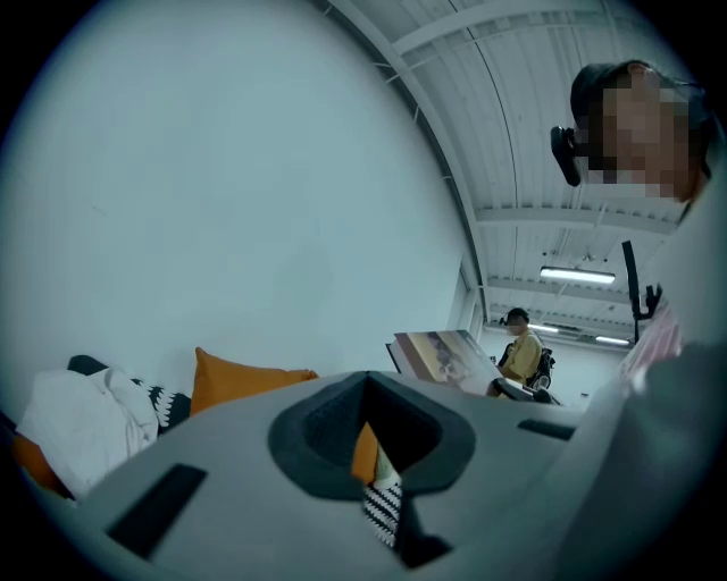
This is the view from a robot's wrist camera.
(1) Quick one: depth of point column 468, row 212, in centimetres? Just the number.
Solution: 157.9
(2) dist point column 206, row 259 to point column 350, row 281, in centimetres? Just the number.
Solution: 50.1
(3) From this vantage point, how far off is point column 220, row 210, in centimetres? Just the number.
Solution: 34.6
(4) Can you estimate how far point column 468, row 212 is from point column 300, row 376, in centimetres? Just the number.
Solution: 203.9
